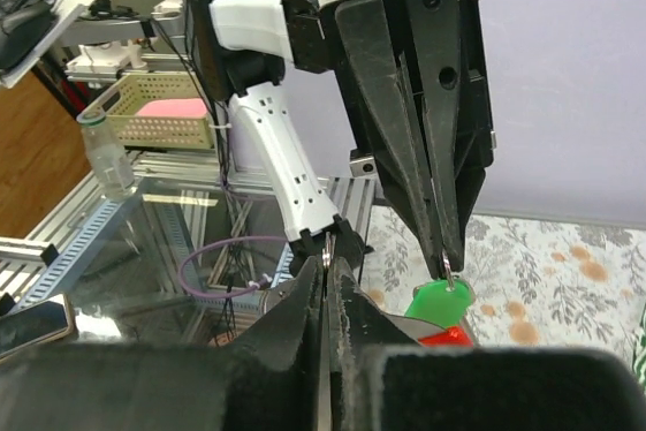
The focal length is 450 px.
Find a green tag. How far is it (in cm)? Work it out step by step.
Location: (439, 307)
Opposite edges: (415, 292), (467, 308)
Size in the image = √((467 - 415)² + (308 - 292)²) = 54 px
True size ≈ 2.2 cm
Depth = focal length · true size / size in the image = 450 · 2.2 / 54 = 18.3 cm
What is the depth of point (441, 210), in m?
0.184
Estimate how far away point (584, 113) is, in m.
0.723
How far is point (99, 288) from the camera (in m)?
0.697
